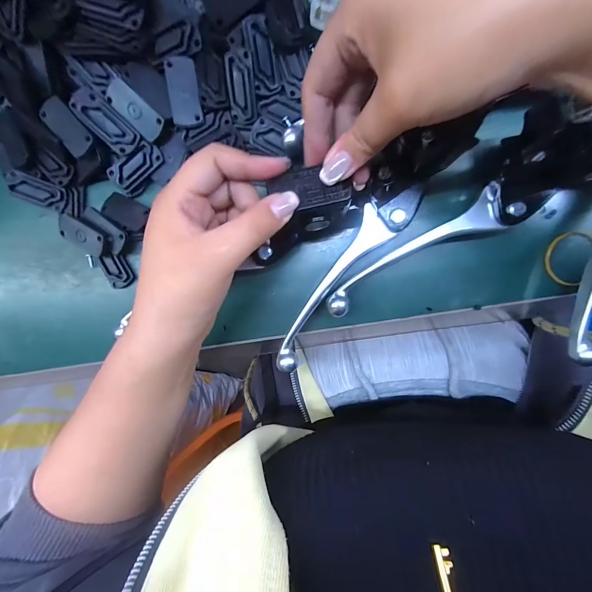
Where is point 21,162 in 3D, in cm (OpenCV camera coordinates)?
(-23.6, -11.5, 25.7)

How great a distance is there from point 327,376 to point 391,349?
6.9 centimetres

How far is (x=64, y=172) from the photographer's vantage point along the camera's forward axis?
260 mm

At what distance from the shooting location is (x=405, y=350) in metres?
0.274

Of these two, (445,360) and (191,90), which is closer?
(191,90)

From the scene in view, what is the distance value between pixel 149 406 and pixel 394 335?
0.712 ft

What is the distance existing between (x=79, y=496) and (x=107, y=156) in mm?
255

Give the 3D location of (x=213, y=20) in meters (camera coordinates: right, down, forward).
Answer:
(-0.062, -0.206, 0.223)

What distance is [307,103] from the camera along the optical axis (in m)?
0.168

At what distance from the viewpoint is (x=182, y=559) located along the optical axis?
14.2 centimetres

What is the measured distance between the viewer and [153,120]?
24.0cm

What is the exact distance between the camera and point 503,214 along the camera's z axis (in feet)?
0.697

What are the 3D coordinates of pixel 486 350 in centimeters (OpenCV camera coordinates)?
(17.5, 5.0, 27.4)

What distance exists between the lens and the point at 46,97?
23.4 cm

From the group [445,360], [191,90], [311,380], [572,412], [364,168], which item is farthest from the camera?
[311,380]

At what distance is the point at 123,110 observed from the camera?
23.9 cm

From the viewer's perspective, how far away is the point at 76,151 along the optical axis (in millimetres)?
240

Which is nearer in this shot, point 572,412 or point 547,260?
point 572,412

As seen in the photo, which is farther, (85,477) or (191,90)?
(191,90)

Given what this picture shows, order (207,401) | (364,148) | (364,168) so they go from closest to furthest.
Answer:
(364,148) < (364,168) < (207,401)

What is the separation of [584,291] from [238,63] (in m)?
0.307

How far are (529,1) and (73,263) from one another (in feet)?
1.142

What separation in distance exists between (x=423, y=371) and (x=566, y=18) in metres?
0.227
